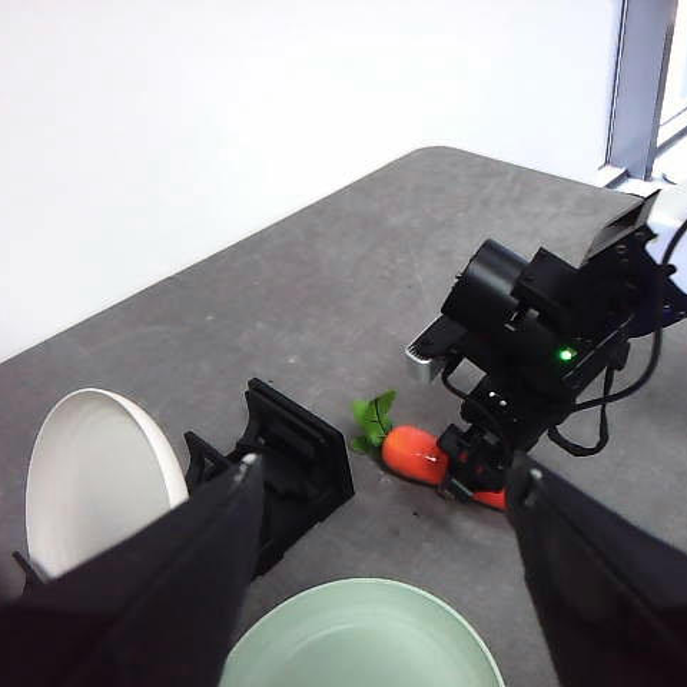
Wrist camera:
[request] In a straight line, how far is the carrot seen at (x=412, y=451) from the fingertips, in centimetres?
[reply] 43.2 cm
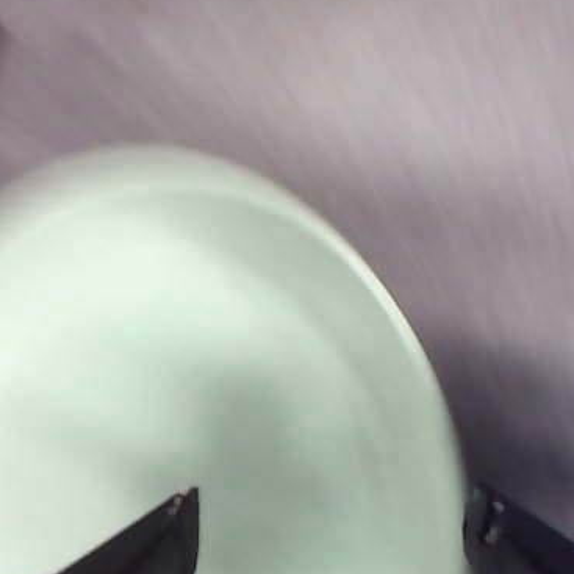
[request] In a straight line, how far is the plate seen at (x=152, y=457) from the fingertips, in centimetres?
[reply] 10.3 cm
